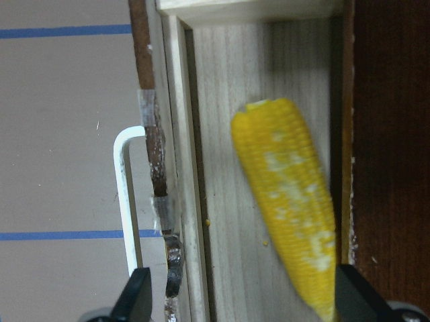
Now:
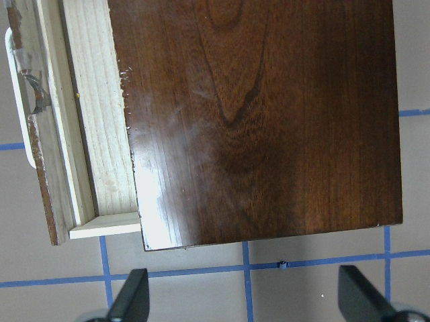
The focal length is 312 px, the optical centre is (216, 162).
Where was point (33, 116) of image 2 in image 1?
[174, 300]
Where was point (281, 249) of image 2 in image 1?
out of view
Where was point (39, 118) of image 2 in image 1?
[179, 300]
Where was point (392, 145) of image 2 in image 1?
out of view
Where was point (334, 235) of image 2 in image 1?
out of view
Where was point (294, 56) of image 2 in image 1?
out of view
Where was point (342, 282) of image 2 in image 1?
on the gripper
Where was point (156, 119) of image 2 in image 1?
out of view
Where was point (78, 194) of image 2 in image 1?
out of view
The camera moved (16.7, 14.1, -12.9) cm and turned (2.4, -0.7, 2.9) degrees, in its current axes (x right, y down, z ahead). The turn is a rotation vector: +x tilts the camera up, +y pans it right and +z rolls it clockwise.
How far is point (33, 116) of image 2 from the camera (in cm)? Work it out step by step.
In image 1: (174, 300)
Lens distortion: small
Corrected for the turn = (174, 300) rotated by (-2.4, 0.7, -2.9) degrees = (185, 318)
Disparity in y = 318 - 116 = 202 px
Pixels from centre = 318 - 162 = 156 px
Depth = (focal length * move down - pixels from centre * move ahead) / disparity = (312 * 14.1 - 156 * (-12.9)) / 202 = (4399.2 - (-2012.4)) / 202 = 6411.6 / 202 = 31.7 cm
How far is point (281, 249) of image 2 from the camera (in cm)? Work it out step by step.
In image 1: out of view, so can't triangulate
Estimated depth: about 52.8 cm
